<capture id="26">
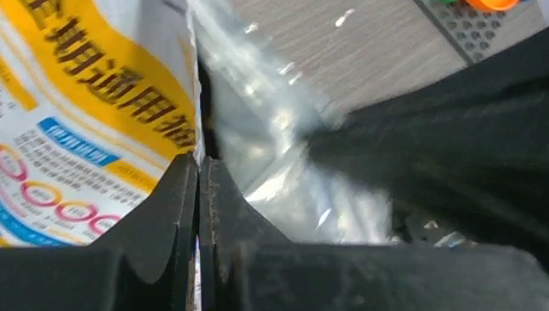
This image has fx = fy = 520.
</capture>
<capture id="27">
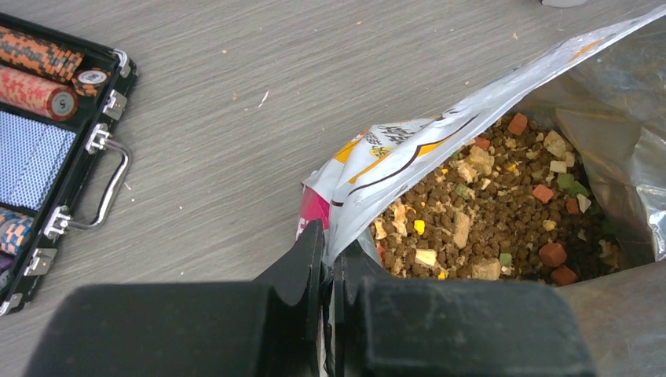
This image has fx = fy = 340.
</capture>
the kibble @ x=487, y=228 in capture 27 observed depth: 14in
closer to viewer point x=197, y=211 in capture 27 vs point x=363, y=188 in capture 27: point x=363, y=188 in capture 27
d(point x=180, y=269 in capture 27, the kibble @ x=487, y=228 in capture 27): 13in
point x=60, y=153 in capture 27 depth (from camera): 15in
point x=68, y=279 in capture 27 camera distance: 15in
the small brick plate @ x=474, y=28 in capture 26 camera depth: 23in
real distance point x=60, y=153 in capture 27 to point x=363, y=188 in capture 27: 16in
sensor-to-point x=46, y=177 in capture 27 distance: 14in
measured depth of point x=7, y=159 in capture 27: 14in
